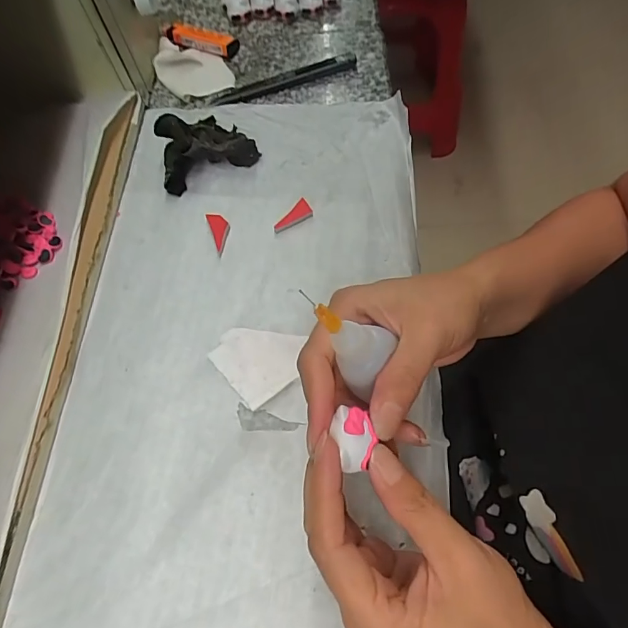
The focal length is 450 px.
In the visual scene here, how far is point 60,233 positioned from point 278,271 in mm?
171

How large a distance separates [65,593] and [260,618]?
4.29 inches

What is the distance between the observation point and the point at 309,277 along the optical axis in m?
0.330

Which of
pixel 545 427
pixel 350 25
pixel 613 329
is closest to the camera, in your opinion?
pixel 613 329

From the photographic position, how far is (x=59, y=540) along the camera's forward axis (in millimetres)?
257

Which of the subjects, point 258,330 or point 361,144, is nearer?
point 258,330

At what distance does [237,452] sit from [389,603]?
0.134 m

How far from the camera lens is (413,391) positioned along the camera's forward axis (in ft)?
0.616

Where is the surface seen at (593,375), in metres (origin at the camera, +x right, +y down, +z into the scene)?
(0.143, 0.031, 0.229)

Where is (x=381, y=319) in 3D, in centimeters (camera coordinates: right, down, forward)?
(3.2, 0.2, 20.9)

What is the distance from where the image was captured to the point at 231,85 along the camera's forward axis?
0.436 m

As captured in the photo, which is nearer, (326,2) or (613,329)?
(613,329)

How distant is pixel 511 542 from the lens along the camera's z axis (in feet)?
0.927

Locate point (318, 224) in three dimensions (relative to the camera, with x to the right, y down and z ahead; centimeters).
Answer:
(0.4, -6.9, 34.5)

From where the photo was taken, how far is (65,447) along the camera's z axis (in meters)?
0.279

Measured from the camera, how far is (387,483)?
176 mm

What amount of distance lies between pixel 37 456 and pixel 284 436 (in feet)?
0.491

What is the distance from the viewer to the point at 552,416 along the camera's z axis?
0.248 metres

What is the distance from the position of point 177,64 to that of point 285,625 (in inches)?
18.63

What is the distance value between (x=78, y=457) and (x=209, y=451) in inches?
3.21

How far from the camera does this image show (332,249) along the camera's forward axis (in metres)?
0.338

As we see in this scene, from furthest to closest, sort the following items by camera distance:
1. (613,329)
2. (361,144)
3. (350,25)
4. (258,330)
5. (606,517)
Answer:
(350,25) → (361,144) → (258,330) → (613,329) → (606,517)

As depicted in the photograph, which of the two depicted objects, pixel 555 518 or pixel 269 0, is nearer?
pixel 555 518
